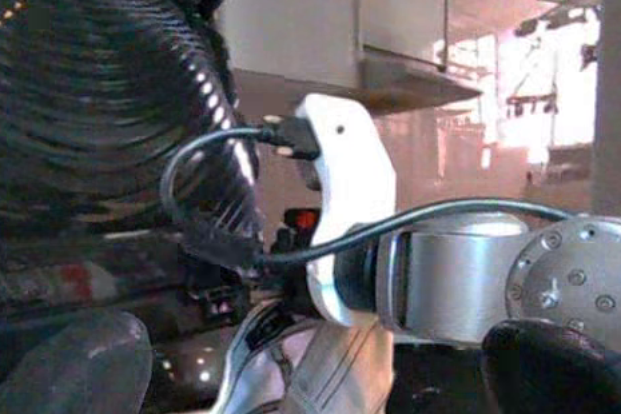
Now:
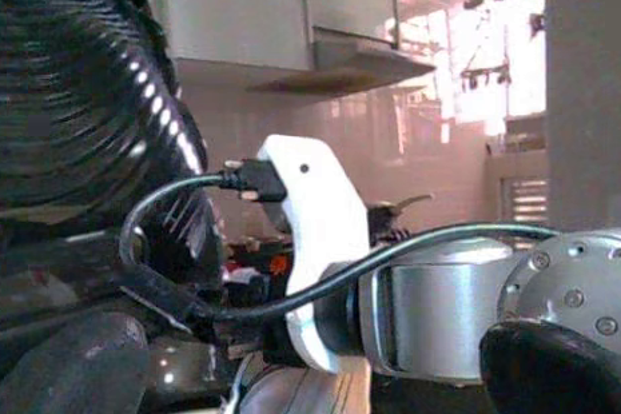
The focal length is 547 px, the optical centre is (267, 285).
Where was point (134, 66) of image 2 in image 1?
[200, 76]
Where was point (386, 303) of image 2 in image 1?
moved
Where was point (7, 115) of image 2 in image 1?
[83, 115]
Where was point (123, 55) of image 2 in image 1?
[191, 66]
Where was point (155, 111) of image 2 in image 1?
[217, 120]
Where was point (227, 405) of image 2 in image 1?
moved
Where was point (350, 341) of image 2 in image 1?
moved
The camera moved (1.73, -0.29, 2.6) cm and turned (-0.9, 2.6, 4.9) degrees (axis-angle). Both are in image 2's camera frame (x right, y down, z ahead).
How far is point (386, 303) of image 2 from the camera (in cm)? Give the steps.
Same point in image 1: it moved, so can't triangulate
Depth ≈ 22.7 cm
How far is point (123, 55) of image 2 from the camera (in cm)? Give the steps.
Same point in image 1: (191, 66)
Lens distortion: small
Without the rotation = (191, 66) rotated by (0.9, -2.6, -4.9) degrees = (146, 63)
Disparity in x = 146 − 123 = 23 px
Pixels from centre = 146 − 267 = -121 px
Depth = (focal length × move right − pixels from centre × move ahead) / disparity = (547 × 1.73 − (-121) × 2.6) / 23 = (946.31 − (-314.6)) / 23 = 1260.91 / 23 = 54.8 cm
